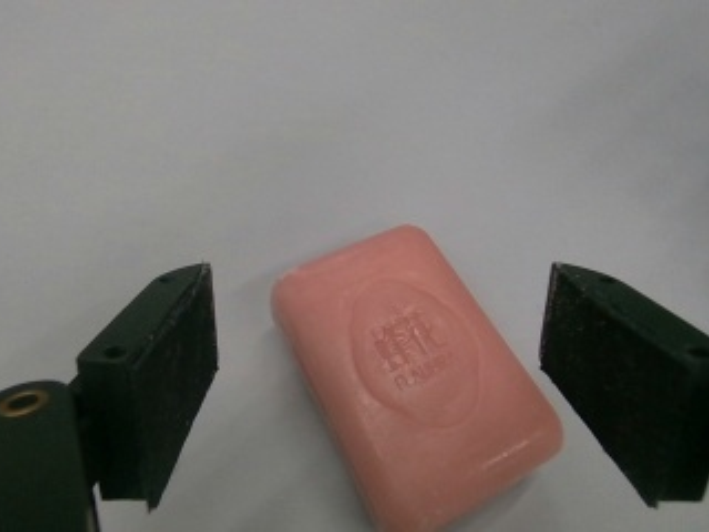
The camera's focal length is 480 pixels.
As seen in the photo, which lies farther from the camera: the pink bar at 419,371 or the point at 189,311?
The pink bar at 419,371.
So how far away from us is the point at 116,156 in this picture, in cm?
It's about 18.8 cm away.
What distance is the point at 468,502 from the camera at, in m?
0.113 m from the camera.
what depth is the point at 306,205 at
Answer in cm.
It's 18.2 cm away.
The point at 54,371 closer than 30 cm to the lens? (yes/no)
Yes
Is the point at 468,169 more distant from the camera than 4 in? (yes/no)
Yes
